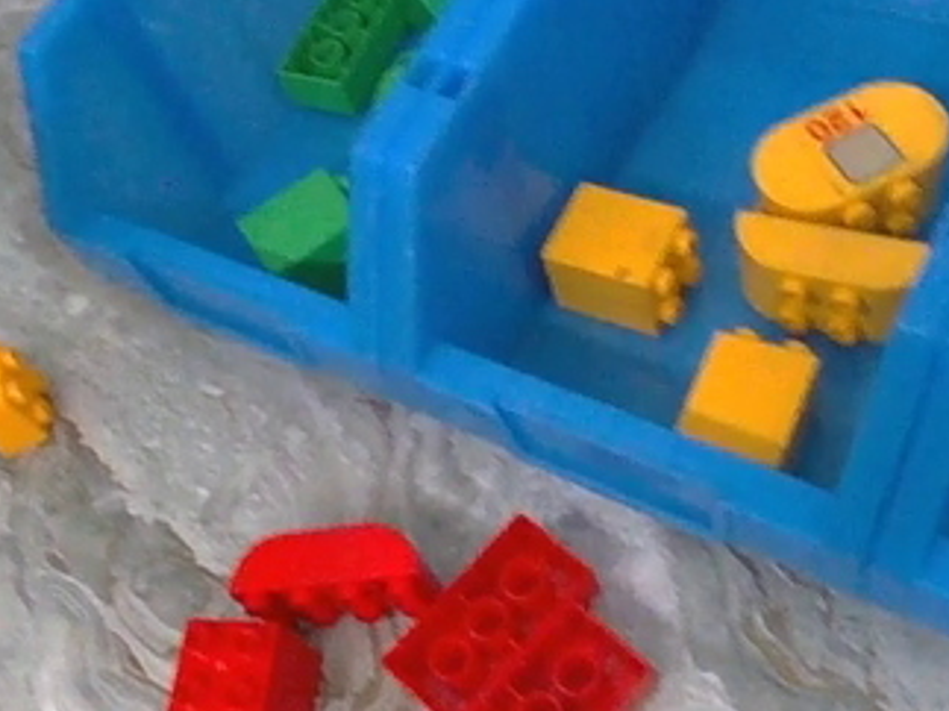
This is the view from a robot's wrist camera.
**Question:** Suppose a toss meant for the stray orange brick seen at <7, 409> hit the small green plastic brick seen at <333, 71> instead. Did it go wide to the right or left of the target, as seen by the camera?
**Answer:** right

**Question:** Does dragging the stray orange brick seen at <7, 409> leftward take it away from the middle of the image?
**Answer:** yes

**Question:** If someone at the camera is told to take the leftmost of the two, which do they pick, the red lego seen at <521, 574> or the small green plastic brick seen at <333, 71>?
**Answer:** the small green plastic brick

